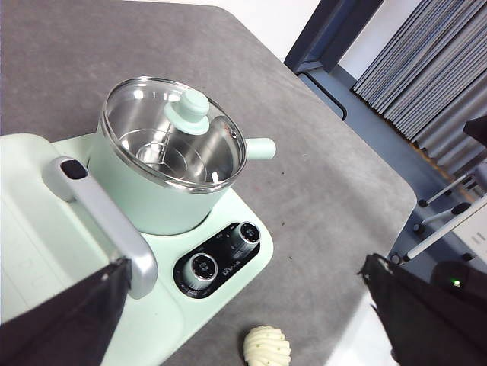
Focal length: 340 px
Input: The mint-green cylindrical steamer pot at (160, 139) is to the right of the end effector, true? Write 1 for yes and 0 for no.
Output: 0
Input: With 15 inches more along my pointing direction, would I still be short of the mint-green cylindrical steamer pot? Write 1 for yes and 0 for no.
Output: 0
